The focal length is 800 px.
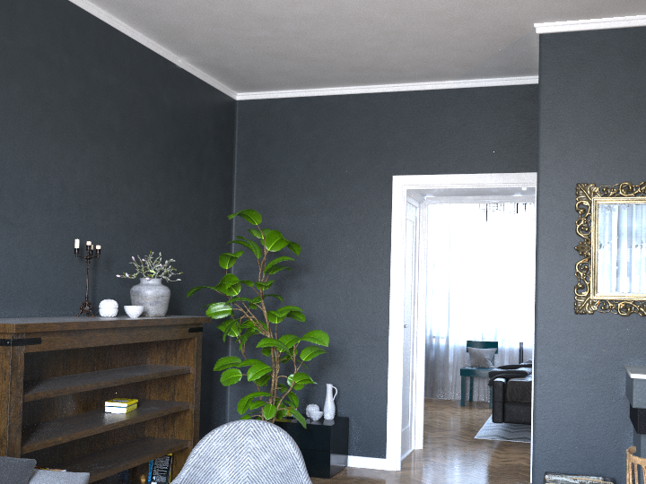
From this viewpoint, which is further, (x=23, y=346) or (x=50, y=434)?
(x=50, y=434)

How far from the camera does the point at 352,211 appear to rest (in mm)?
6335

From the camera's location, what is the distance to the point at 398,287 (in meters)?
6.14

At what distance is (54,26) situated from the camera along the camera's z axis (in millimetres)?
4386

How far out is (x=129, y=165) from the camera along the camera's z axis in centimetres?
511

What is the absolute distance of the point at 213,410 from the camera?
6282mm

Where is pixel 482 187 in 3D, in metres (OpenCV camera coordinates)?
(1.20, -0.41, 6.03)

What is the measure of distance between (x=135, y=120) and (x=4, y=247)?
1504 millimetres

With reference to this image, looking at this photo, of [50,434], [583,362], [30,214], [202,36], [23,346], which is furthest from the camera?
[202,36]

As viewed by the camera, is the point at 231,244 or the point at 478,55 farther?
the point at 231,244

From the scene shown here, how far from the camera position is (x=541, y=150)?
4.82 meters

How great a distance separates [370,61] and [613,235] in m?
2.12

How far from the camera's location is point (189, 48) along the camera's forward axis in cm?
551

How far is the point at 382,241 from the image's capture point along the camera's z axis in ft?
20.5

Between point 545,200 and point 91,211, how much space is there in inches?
107

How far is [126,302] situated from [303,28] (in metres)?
2.07

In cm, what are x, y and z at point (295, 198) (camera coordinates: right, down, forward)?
(-22, -35, 649)

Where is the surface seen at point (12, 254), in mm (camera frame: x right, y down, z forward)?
(-1583, 62, 4045)

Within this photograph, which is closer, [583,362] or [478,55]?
[583,362]

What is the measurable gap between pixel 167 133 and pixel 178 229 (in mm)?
686

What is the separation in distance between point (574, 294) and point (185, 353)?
8.07ft

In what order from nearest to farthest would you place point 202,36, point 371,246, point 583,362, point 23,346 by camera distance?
1. point 23,346
2. point 583,362
3. point 202,36
4. point 371,246

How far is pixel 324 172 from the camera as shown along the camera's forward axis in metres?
6.43
